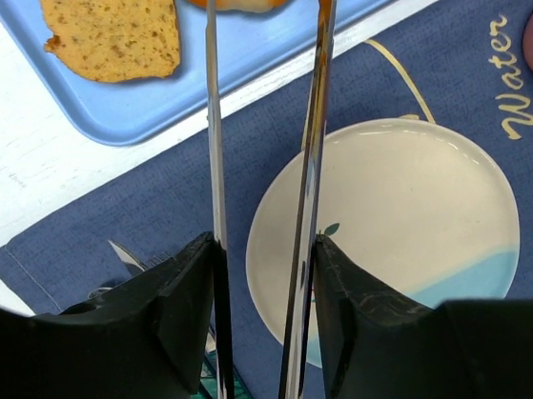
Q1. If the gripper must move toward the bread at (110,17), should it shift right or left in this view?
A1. left

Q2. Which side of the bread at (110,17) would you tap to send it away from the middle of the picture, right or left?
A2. right

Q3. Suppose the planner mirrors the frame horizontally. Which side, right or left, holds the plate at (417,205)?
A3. left

